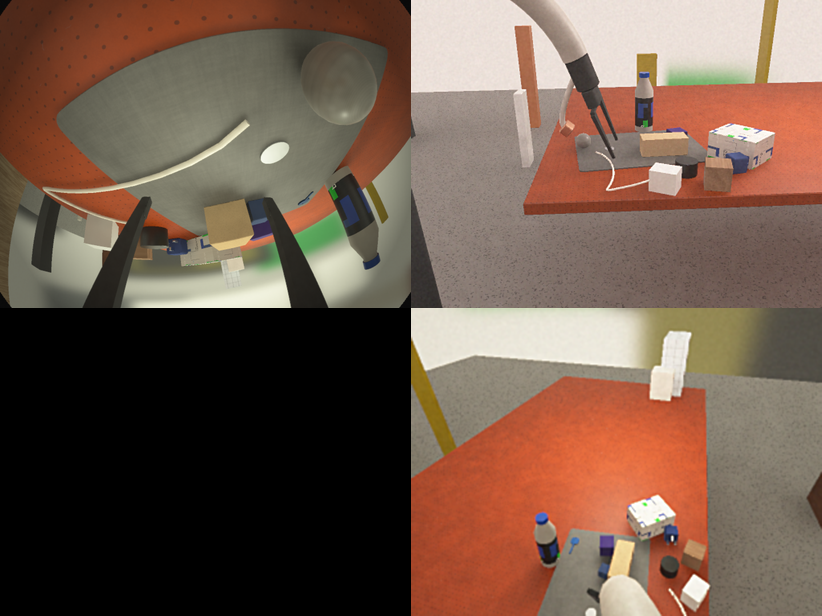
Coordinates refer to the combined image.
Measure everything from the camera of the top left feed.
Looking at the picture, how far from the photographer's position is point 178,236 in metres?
0.296

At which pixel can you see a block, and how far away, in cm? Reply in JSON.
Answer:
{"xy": [261, 231], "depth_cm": 21.2}

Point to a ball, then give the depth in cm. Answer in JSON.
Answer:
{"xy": [339, 83], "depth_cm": 3.6}

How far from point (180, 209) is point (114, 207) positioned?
8.2 cm

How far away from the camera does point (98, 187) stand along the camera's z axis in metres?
0.119

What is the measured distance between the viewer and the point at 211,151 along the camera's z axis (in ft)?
0.312

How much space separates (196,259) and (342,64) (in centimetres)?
37.4

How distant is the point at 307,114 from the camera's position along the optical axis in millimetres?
86

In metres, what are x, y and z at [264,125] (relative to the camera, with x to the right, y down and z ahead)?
(0.036, -0.018, 0.089)

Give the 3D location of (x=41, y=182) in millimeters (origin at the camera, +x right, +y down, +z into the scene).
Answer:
(-187, 33, 102)

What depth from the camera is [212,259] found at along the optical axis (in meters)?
0.257

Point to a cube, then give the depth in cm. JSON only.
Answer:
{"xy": [256, 212], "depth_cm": 17.1}

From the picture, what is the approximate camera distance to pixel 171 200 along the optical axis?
0.485 ft

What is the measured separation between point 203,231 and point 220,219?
0.134 metres

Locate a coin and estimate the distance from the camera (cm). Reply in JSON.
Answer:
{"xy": [274, 151], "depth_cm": 10.8}

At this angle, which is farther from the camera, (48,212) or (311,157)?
(48,212)

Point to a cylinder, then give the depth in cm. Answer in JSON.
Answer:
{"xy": [154, 237], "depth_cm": 20.9}

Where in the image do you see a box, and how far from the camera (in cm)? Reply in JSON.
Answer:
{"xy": [228, 224], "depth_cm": 15.4}

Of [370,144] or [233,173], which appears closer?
[233,173]

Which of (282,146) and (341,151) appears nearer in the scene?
(282,146)

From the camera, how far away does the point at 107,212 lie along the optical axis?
6.62 inches

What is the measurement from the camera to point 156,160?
99mm
